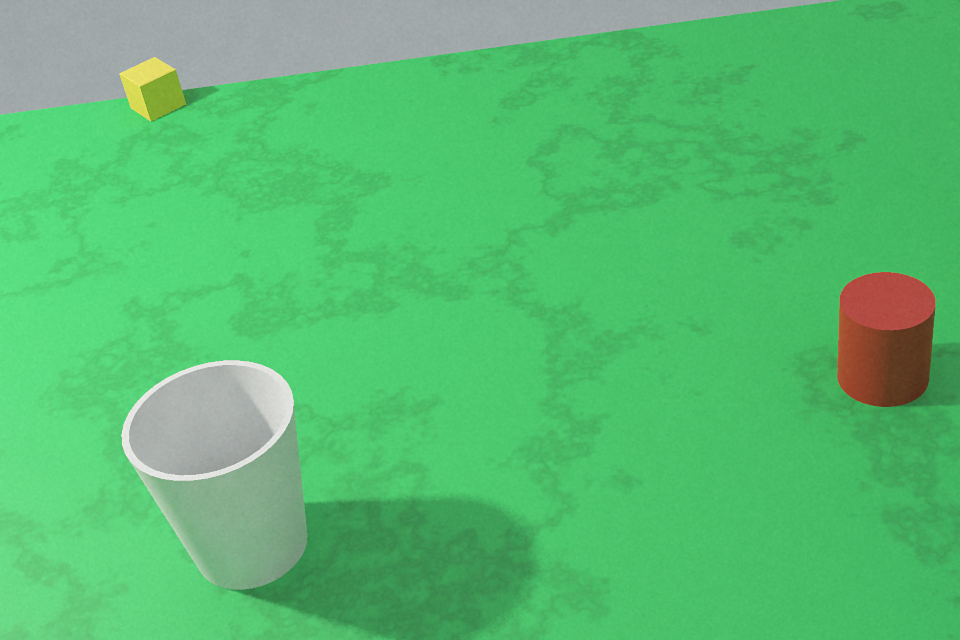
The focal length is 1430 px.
- Depth of point x=182, y=529 from the viewer?
1) 60.3 centimetres
2) 96.0 centimetres
- 1) 60.3 centimetres
- In this picture, how far from the camera is the cube at pixel x=153, y=89?
1) 192.2 centimetres
2) 95.5 centimetres
3) 779.2 centimetres
4) 387.0 centimetres
- 2) 95.5 centimetres
- Distance of point x=216, y=501 from the lens?
1) 124.5 centimetres
2) 266.5 centimetres
3) 58.1 centimetres
- 3) 58.1 centimetres
- I want to know how far the cup at pixel x=234, y=503 is from the camera.
1) 20.5 centimetres
2) 34.7 centimetres
3) 58.5 centimetres
4) 12.2 centimetres
- 3) 58.5 centimetres
- Quick one: depth of the cylinder at pixel x=885, y=338?
1) 36.4 centimetres
2) 63.8 centimetres
- 2) 63.8 centimetres
